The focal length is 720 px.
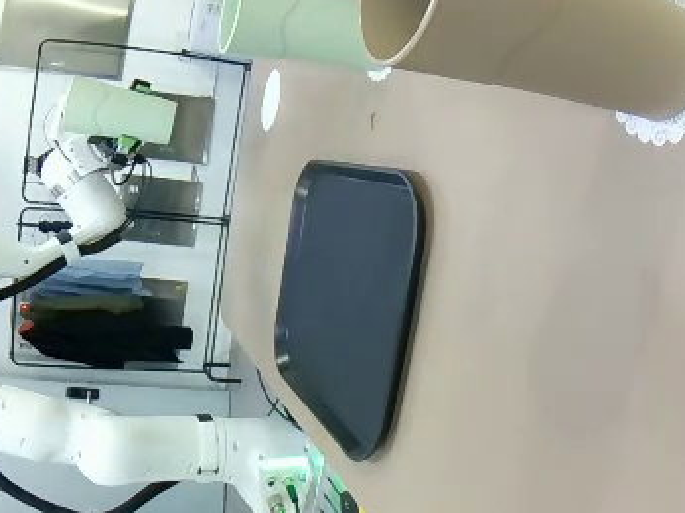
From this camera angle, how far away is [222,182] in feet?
15.423

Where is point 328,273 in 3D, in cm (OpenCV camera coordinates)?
(-1.5, 1.8, 77.9)

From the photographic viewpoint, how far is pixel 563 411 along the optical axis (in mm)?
401

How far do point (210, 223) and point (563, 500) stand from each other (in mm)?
4349

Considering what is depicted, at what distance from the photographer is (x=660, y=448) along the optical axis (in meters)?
0.326

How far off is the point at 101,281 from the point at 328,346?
389.3cm

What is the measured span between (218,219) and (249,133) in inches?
137.09

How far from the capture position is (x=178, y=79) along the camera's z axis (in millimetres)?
4579

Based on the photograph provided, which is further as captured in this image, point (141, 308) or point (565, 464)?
point (141, 308)

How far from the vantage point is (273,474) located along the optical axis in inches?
43.63

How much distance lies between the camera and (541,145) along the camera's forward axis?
45.1 cm

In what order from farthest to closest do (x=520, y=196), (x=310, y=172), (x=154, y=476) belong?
(x=154, y=476) > (x=310, y=172) > (x=520, y=196)

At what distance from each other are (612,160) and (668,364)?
0.393 ft

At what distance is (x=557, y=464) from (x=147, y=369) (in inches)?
174.23

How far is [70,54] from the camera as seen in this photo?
4332mm

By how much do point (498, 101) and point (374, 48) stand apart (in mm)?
211

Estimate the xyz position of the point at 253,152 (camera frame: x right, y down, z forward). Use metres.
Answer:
(-0.142, -0.169, 1.152)

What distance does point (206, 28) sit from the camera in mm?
4612

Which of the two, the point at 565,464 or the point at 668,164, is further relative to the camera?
the point at 565,464

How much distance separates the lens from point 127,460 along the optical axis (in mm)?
1033

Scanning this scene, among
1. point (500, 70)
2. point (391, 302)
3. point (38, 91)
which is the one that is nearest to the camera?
point (500, 70)

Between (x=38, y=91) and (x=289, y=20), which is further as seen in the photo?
(x=38, y=91)

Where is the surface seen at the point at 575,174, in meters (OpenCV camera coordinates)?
(0.140, -0.051, 0.418)
